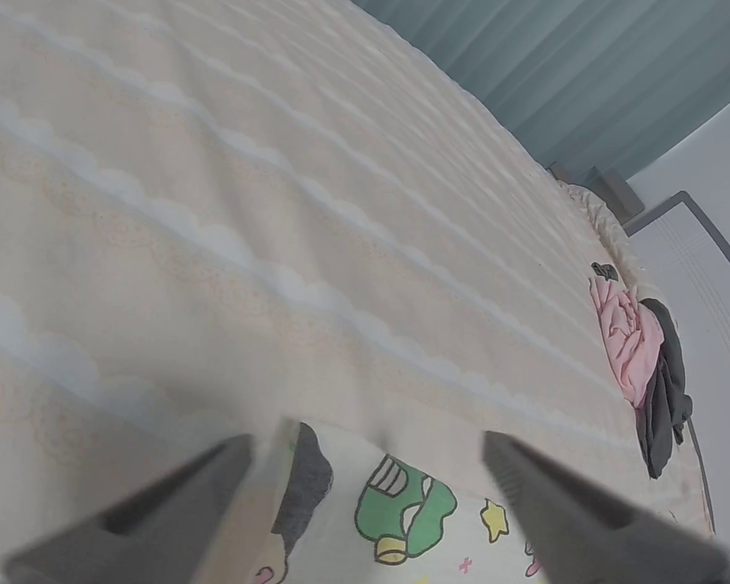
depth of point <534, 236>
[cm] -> 46.6cm
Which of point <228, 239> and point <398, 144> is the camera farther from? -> point <398, 144>
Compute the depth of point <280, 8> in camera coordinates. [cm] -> 35.8cm
